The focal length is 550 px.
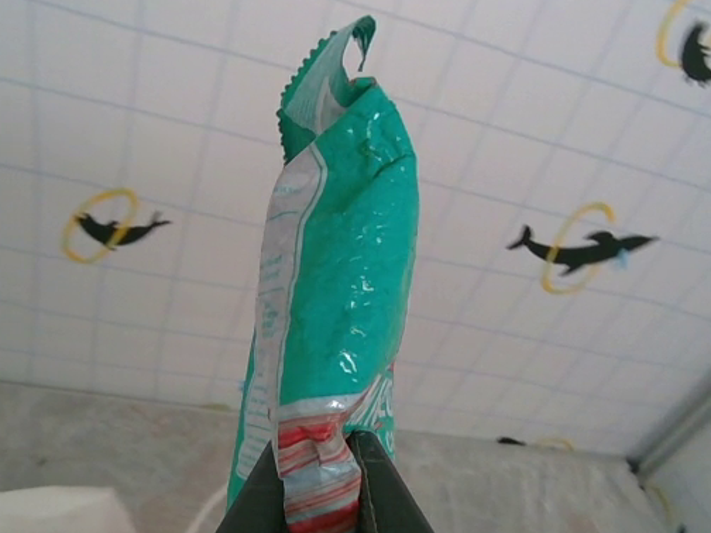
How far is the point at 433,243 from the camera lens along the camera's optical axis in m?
0.635

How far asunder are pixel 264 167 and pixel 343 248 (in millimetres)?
479

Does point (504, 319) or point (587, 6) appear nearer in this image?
point (587, 6)

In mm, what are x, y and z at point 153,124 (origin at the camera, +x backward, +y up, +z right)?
(-504, 132, -189)

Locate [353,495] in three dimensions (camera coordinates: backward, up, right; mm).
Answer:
(-76, -32, 0)

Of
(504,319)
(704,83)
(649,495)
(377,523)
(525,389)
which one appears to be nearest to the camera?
(377,523)

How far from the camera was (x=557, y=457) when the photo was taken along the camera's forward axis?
864mm

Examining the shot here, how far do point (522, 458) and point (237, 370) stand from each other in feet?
1.473

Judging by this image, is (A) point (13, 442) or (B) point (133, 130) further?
(A) point (13, 442)

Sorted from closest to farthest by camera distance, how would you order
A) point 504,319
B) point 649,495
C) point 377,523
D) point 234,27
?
point 377,523
point 234,27
point 504,319
point 649,495

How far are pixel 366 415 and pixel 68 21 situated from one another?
483 millimetres

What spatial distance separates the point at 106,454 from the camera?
23.96 inches

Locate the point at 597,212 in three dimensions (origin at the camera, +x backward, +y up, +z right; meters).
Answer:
(-0.643, 0.061, 0.272)

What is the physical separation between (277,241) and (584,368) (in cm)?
79.7

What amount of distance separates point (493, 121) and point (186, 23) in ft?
0.992

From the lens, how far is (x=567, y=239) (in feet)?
2.162

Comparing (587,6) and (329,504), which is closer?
(329,504)

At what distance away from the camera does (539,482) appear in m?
0.809

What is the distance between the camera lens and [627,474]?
88.6cm

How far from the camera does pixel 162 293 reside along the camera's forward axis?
2.028 ft

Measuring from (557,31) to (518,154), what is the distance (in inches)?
4.74

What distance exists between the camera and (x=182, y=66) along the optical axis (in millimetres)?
479

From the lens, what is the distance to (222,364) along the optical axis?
695 mm
